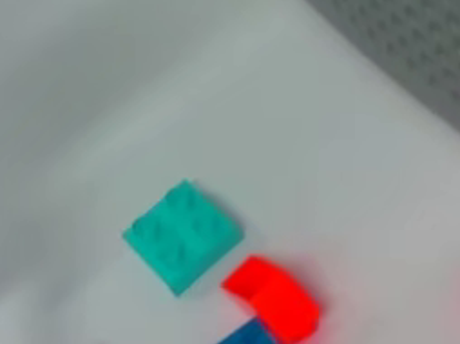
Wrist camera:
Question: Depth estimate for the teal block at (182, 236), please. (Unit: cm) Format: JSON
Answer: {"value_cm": 38.2}

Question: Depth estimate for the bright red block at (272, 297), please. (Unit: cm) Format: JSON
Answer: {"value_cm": 34.4}

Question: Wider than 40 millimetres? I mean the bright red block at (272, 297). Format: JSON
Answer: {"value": false}

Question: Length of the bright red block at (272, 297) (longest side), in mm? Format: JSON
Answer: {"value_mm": 34}

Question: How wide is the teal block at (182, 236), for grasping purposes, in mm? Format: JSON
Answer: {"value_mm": 34}

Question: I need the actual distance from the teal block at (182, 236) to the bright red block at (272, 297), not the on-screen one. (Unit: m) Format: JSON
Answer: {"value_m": 0.049}

